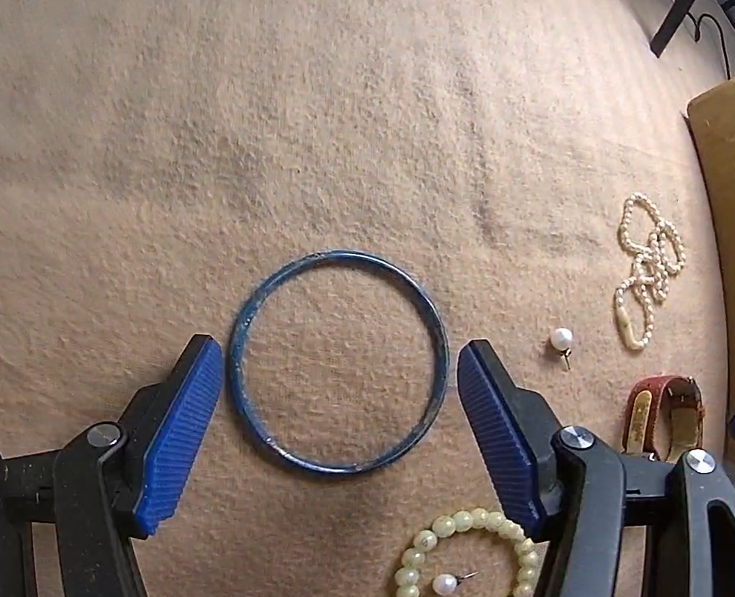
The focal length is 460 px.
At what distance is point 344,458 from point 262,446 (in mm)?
26

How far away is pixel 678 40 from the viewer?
0.954 feet

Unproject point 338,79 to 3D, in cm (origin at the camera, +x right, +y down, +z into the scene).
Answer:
(-1.0, -8.0, 15.4)

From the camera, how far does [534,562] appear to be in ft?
0.506

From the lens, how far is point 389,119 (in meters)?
0.159

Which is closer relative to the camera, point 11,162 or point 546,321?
point 11,162

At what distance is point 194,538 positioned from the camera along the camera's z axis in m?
0.117

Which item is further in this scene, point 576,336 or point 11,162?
point 576,336

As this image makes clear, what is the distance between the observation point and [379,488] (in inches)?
5.51

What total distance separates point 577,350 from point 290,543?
13.3cm

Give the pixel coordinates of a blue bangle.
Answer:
(335,364)

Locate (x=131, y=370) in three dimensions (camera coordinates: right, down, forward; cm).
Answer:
(-6.6, 2.3, 11.7)

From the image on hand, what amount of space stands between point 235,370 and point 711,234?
29.7 cm

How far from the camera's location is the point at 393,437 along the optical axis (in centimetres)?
14.4

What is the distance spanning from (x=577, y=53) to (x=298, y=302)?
212 mm

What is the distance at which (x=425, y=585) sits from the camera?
0.141 meters

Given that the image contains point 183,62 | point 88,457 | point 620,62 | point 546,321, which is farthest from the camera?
point 620,62

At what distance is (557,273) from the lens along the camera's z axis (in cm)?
17.9
